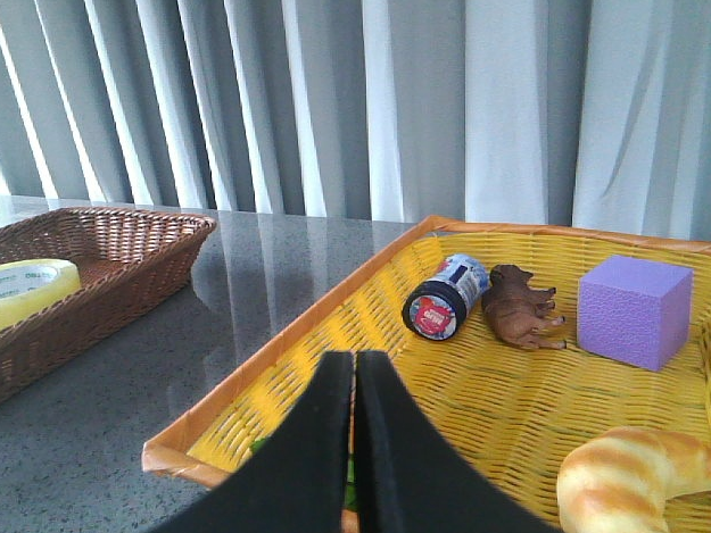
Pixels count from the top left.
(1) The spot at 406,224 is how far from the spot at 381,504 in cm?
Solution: About 71.4 cm
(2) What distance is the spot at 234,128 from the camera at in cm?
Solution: About 87.2 cm
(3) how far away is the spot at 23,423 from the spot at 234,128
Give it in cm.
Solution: About 56.4 cm
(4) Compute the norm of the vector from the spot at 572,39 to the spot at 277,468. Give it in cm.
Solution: About 69.6 cm
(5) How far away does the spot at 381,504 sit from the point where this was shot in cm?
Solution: About 6.4 cm
